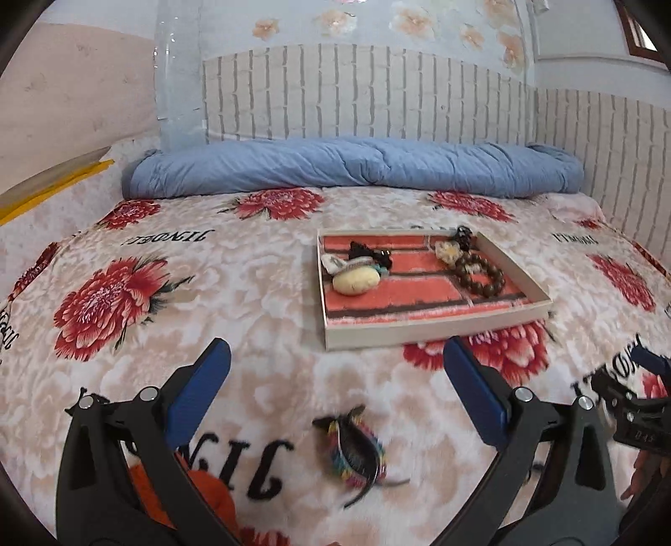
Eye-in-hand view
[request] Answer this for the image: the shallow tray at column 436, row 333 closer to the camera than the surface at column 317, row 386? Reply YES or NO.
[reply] NO
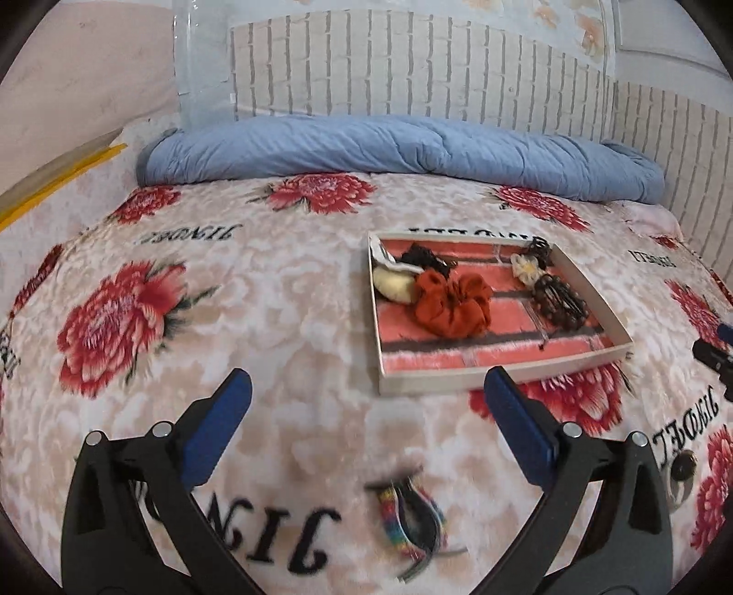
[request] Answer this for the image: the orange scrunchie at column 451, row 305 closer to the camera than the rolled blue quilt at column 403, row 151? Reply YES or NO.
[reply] YES
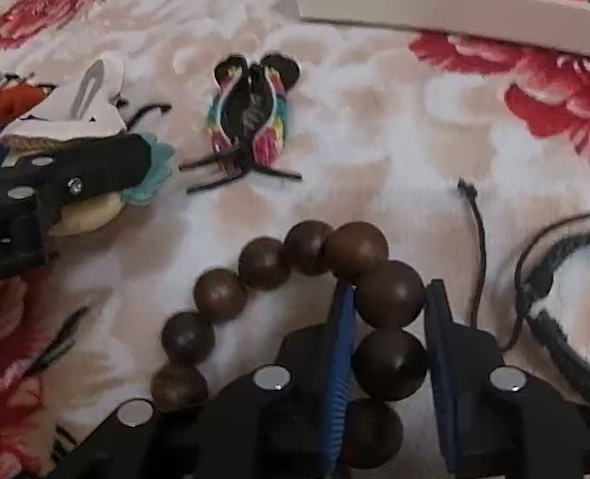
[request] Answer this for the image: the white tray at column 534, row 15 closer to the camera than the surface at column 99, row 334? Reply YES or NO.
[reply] NO
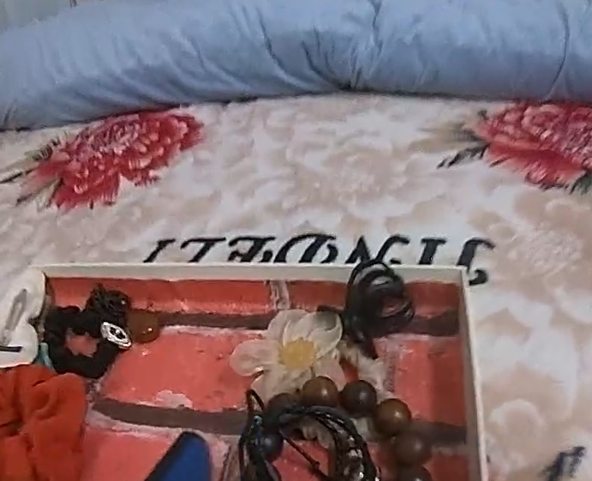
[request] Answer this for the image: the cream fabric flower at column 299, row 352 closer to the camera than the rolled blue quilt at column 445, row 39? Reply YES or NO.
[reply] YES
